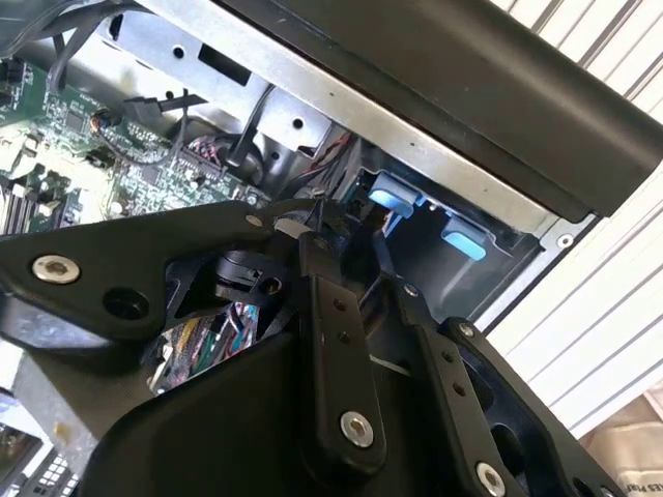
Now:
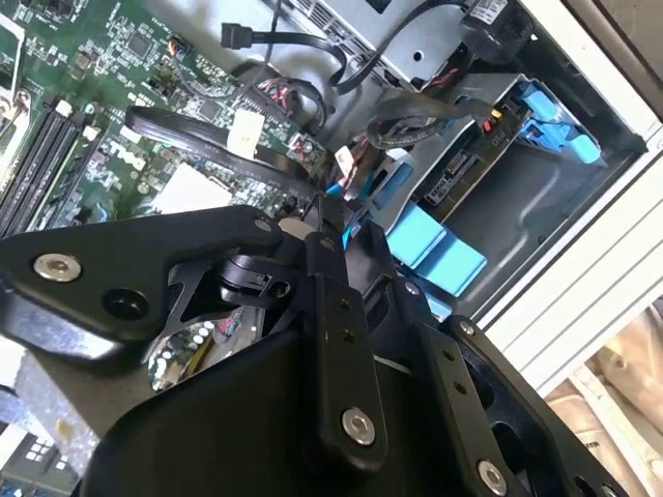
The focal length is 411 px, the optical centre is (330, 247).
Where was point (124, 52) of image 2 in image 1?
[64, 129]
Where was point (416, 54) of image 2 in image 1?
[296, 121]
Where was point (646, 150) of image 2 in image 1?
[543, 249]
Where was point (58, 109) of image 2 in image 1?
[14, 191]
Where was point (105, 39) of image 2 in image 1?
[45, 121]
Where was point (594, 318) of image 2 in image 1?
[639, 355]
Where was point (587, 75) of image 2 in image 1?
[427, 172]
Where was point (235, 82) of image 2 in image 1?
[168, 144]
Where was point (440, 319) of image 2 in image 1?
hidden
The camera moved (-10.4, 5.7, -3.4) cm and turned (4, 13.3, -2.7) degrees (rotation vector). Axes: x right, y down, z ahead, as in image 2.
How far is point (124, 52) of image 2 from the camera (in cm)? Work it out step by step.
Same point in image 1: (64, 129)
Lens distortion: small
Corrected for the turn = (64, 129) rotated by (-4, -13.3, 2.7) degrees = (-83, 122)
Disparity in x = -83 - 124 = -207 px
Pixels from centre = -83 - 330 = -413 px
Depth = (focal length × move right - pixels from centre × move ahead) / disparity = (411 × (-10.4) - (-413) × (-3.4)) / (-207) = (-4274.4 - 1404.2) / (-207) = -5678.6 / (-207) = 27.4 cm
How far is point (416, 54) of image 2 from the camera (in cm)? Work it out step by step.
Same point in image 1: (296, 121)
Lens distortion: small
Corrected for the turn = (296, 121) rotated by (-4, -13.3, 2.7) degrees = (204, 143)
Disparity in x = 204 - 416 = -212 px
Pixels from centre = 204 - 330 = -126 px
Depth = (focal length × move right - pixels from centre × move ahead) / disparity = (411 × (-10.4) - (-126) × (-3.4)) / (-212) = (-4274.4 - 428.4) / (-212) = -4702.8 / (-212) = 22.2 cm
